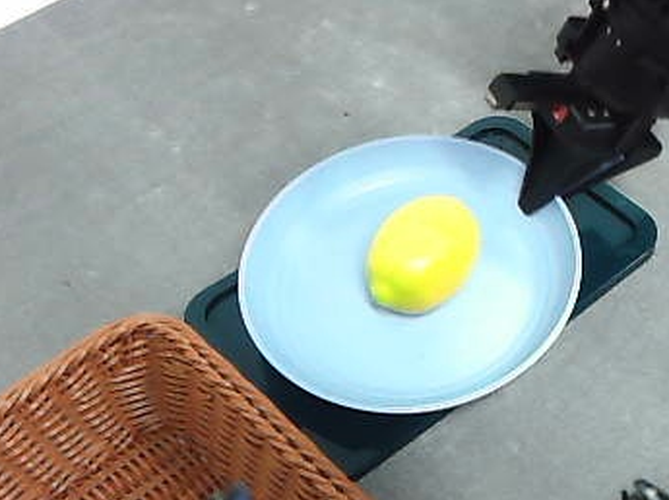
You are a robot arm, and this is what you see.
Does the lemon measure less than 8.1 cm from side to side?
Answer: Yes
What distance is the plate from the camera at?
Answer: About 51.1 cm
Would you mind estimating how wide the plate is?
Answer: About 20.1 cm
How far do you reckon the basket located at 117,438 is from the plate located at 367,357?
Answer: About 14.4 cm
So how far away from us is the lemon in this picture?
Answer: About 49.1 cm
